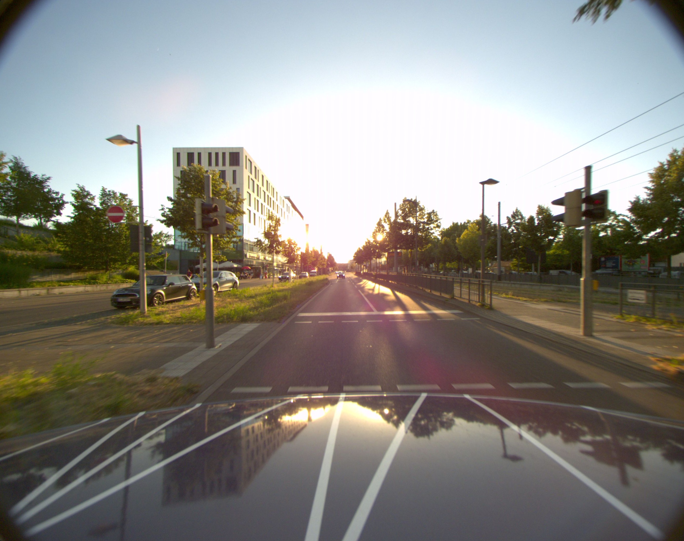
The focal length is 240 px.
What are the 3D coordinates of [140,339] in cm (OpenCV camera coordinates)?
(-516, 168, 611)

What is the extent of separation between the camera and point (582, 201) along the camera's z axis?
199 inches

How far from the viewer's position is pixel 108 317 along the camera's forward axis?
889cm

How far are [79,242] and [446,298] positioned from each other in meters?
24.6

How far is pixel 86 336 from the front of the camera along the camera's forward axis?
21.5 feet

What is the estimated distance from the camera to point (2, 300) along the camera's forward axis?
497 inches

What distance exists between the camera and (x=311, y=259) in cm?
4049

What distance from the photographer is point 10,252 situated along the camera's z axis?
1632cm

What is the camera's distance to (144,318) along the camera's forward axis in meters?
8.26

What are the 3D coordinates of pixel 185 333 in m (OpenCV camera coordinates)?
(-4.34, 1.66, 6.59)

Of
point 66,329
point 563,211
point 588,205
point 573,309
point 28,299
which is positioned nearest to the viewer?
point 588,205

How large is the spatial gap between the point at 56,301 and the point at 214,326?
12645 mm

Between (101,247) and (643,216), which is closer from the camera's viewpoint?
(101,247)

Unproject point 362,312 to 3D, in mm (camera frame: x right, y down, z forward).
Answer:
(738, 1542, 9326)

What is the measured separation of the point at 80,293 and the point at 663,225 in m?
44.6

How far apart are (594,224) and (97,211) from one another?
27.6 meters

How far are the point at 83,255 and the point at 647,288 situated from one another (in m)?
37.4

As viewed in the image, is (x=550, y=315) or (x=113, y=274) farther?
(x=113, y=274)

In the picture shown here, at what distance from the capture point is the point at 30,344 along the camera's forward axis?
5.84 meters

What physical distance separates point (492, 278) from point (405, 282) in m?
15.3

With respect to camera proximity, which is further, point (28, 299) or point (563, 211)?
point (28, 299)

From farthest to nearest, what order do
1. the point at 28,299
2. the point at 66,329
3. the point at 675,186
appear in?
the point at 675,186
the point at 28,299
the point at 66,329

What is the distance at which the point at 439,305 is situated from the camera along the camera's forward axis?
10443 mm
